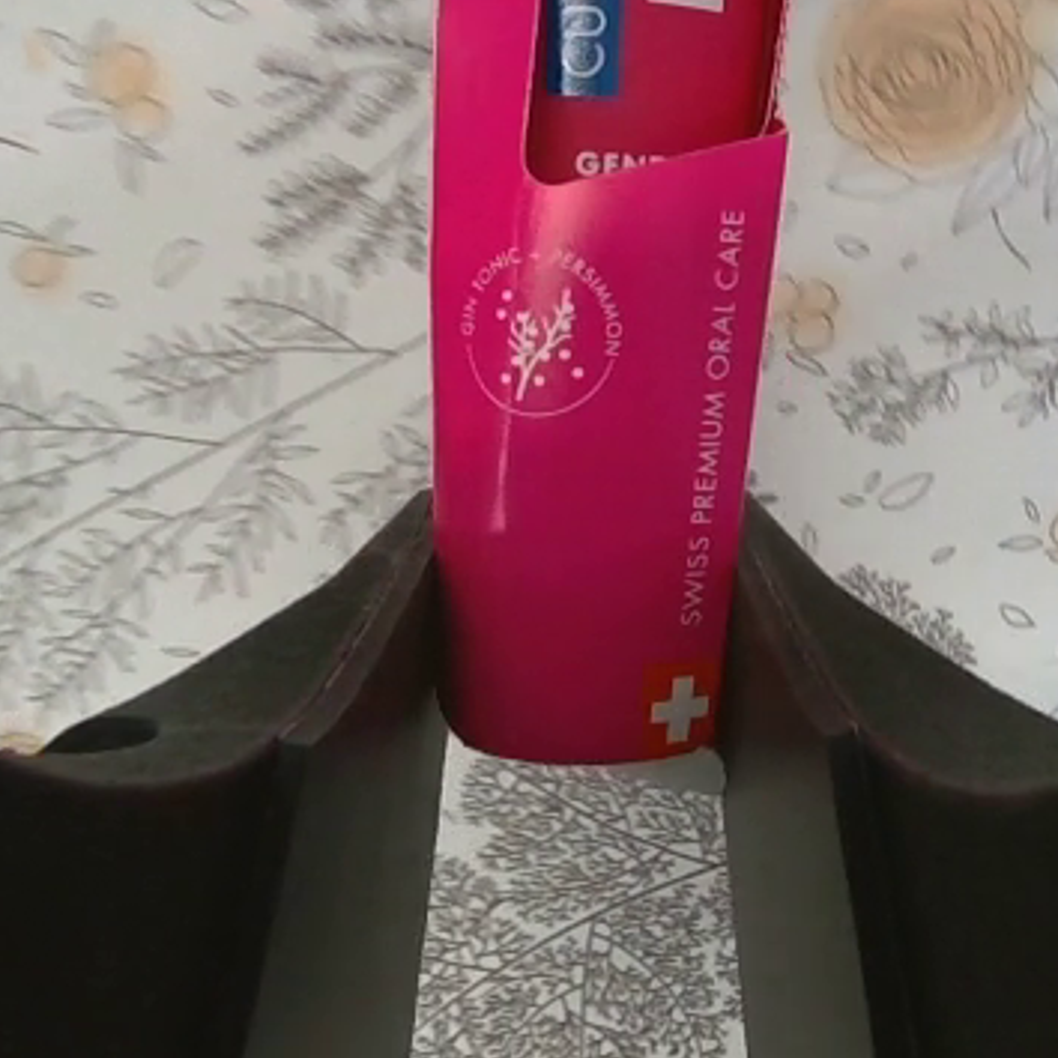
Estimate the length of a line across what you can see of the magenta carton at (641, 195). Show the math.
True size ≈ 3.3 cm
Endpoints: (437, 180), (777, 206)
Size in pixels = √((777 − 437)² + (206 − 180)²) = 341 px
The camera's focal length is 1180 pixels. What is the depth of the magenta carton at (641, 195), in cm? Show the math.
Depth = focal length × true size ÷ size in pixels = 1180 × 3.3 ÷ 341 = 11.4 cm
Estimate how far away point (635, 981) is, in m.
0.23
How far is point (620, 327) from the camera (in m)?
0.11
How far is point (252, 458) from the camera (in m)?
0.23
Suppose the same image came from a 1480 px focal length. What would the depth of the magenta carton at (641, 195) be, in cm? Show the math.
Depth = focal length × true size ÷ size in pixels = 1480 × 3.3 ÷ 341 = 14.3 cm
